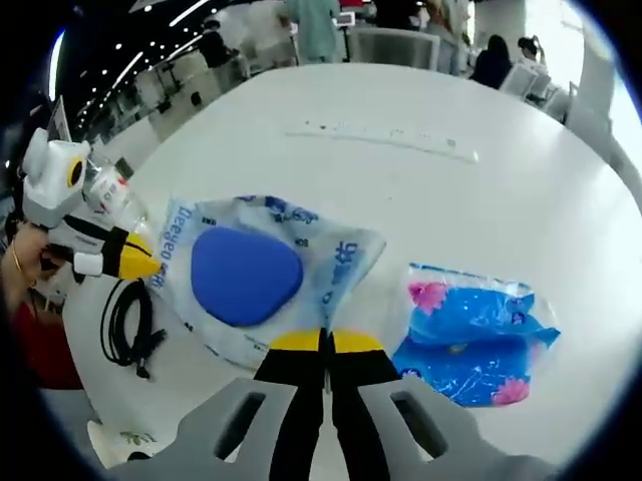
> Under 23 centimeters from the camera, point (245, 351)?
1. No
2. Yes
2
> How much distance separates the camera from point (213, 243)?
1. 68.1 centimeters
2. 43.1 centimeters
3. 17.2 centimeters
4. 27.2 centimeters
3
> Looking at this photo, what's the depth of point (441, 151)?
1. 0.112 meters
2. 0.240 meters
2
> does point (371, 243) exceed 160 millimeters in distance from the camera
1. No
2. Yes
1
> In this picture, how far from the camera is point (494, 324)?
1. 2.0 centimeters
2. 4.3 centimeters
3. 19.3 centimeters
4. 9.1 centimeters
4
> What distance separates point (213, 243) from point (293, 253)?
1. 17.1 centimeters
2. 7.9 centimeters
2
